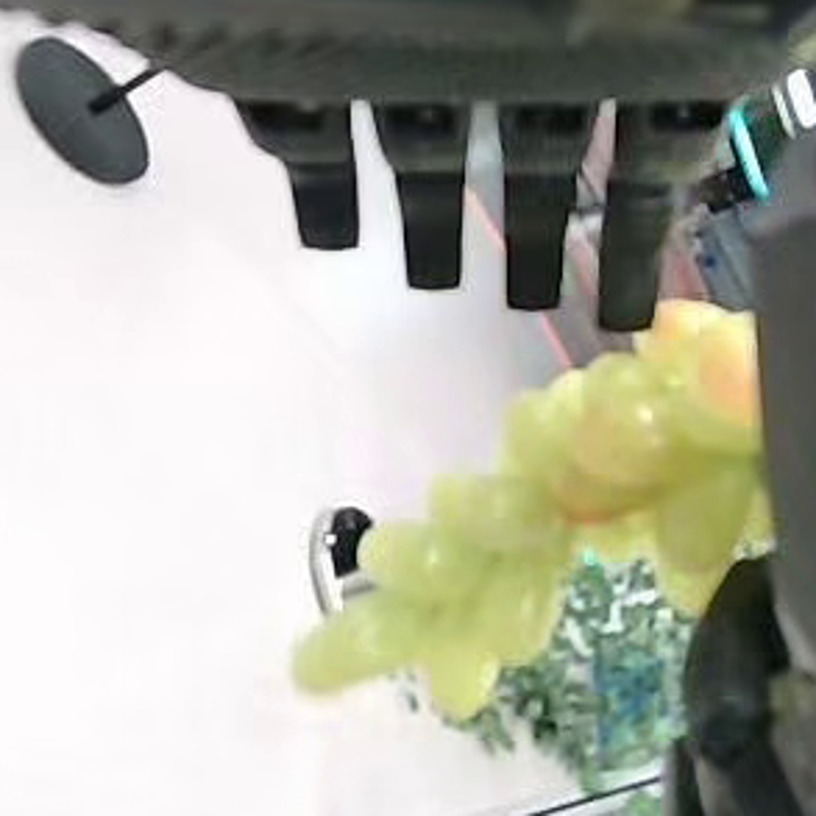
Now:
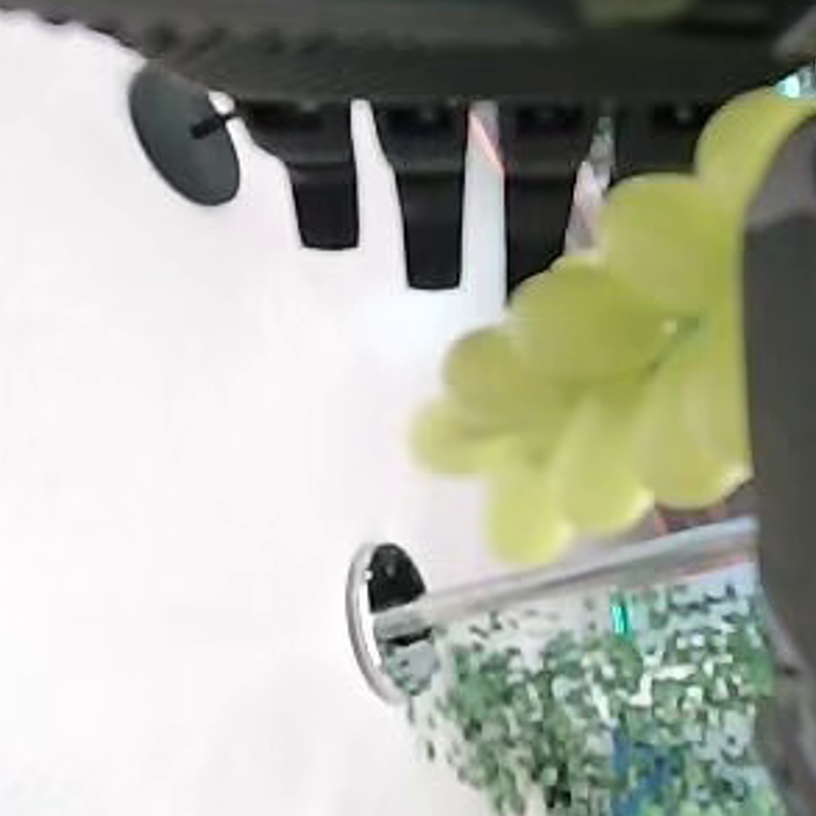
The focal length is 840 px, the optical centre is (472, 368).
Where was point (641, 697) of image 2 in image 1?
[613, 624]
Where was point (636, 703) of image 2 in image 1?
[608, 630]
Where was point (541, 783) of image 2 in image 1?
[527, 718]
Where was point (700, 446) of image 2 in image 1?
moved
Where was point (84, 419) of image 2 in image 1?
[6, 417]
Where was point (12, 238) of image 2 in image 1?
out of view
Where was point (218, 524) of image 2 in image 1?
[166, 508]
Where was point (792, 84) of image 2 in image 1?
out of view
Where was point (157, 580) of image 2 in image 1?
[107, 572]
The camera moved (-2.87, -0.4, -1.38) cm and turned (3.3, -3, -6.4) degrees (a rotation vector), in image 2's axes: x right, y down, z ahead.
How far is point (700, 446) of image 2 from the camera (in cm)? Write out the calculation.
Match in image 1: it moved, so can't triangulate
Estimated depth ≈ 14.0 cm
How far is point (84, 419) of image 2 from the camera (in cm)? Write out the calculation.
Match in image 1: (6, 417)
Lens distortion: small
With the camera's turn undone = (6, 417) rotated by (-3.3, 3, 6.4) degrees = (55, 415)
Shift in x = 55 − 84 = -29 px
Pixels from centre = 55 − 472 = -417 px
Depth = (focal length × move right − pixels from centre × move ahead) ÷ shift = (840 × (-2.87) − (-417) × (-1.38)) ÷ (-29) = (-2410.8 − 575.46) ÷ (-29) = -2986.26 ÷ (-29) = 103.0 cm
